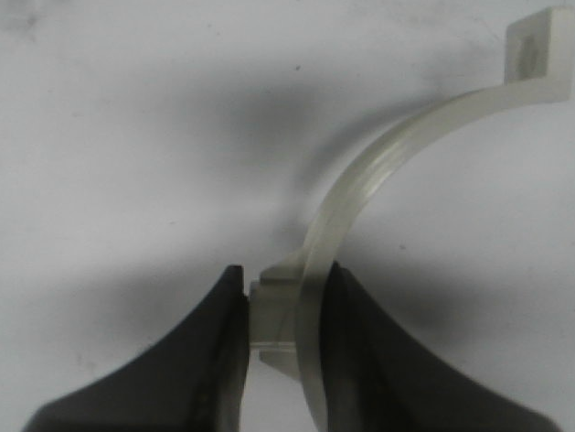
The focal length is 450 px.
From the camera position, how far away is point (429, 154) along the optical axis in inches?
6.20

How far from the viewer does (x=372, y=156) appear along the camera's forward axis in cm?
11.4

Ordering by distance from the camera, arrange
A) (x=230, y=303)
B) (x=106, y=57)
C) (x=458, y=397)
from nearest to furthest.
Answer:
(x=458, y=397) → (x=230, y=303) → (x=106, y=57)

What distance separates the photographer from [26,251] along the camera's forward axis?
15.0 cm

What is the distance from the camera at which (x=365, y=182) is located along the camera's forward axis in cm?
11.3

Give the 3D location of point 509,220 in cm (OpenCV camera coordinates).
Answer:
(8.0, 0.1, 16.3)

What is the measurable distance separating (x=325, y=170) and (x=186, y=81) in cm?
5.6

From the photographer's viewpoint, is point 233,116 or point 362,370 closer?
point 362,370

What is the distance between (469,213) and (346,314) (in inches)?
3.30

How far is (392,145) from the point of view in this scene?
0.11 meters

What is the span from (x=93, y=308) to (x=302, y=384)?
0.08 metres

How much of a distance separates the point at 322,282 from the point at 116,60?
3.83 inches

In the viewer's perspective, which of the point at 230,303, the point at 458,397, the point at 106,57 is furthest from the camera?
the point at 106,57

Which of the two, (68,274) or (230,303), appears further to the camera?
(68,274)

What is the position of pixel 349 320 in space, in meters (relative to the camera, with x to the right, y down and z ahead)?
(0.013, 0.022, 0.098)

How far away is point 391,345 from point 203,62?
0.357ft

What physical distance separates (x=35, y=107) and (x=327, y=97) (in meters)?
0.10

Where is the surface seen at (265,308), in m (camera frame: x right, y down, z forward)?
(-0.006, 0.024, 0.120)

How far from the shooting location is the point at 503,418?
0.06m

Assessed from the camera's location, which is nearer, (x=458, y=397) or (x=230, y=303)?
(x=458, y=397)

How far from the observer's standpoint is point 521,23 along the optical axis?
121mm

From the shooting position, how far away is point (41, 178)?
14.7 cm

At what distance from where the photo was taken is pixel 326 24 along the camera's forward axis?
149 millimetres
